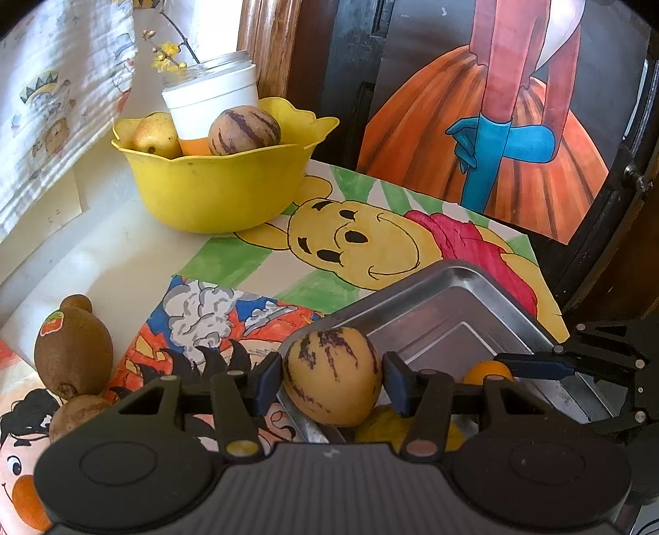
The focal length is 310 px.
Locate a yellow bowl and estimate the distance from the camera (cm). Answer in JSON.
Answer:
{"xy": [214, 185], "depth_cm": 20.6}

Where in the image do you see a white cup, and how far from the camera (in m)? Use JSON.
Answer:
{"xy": [210, 101], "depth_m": 0.188}

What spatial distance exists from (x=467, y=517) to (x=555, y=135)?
0.727 meters

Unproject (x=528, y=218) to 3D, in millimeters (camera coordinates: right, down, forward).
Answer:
(476, -165, 618)

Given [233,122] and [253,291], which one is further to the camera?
[253,291]

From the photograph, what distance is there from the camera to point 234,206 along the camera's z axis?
23.5cm

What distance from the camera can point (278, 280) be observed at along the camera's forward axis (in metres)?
0.247

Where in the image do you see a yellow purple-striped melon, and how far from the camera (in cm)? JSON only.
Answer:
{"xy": [331, 377], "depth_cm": 13.2}

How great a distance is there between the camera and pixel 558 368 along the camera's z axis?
0.494ft

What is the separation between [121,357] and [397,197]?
13.85 inches

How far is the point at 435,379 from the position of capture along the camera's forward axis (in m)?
0.097

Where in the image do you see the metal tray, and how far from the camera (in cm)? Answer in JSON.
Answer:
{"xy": [461, 304], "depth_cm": 24.2}

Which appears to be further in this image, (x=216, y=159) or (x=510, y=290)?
(x=510, y=290)

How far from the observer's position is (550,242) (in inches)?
25.52

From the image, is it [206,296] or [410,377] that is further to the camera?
[206,296]

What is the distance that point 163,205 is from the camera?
225 mm

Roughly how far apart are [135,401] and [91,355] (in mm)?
96

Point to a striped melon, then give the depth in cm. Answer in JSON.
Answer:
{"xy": [243, 131], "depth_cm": 18.1}

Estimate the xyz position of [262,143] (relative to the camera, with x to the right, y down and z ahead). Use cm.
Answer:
(-4.8, -9.9, 19.1)

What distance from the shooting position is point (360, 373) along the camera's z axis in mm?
134

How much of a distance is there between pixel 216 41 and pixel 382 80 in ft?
1.058

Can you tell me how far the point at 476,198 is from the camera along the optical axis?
615 mm

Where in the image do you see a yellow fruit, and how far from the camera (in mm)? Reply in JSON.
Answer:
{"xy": [156, 134], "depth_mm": 218}
